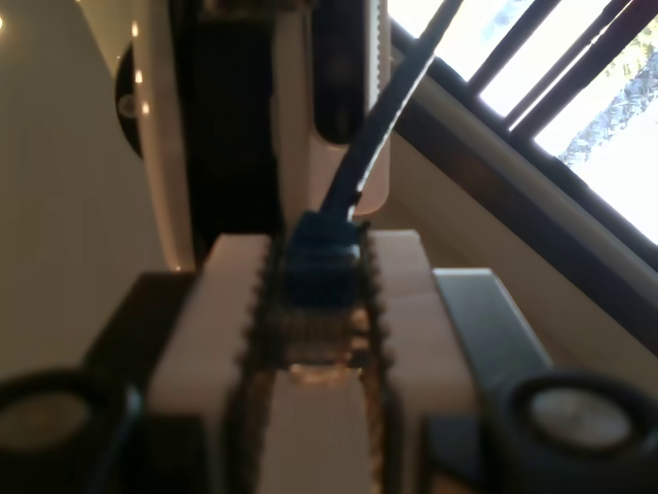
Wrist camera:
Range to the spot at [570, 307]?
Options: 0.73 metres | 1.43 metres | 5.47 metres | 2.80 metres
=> 2.80 metres
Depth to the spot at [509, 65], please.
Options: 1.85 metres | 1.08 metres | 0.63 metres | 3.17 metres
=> 3.17 metres
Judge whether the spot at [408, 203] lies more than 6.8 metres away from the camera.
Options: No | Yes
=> No
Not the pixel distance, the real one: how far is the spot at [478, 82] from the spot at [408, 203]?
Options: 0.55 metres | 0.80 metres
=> 0.80 metres
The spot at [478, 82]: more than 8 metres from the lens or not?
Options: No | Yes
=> No
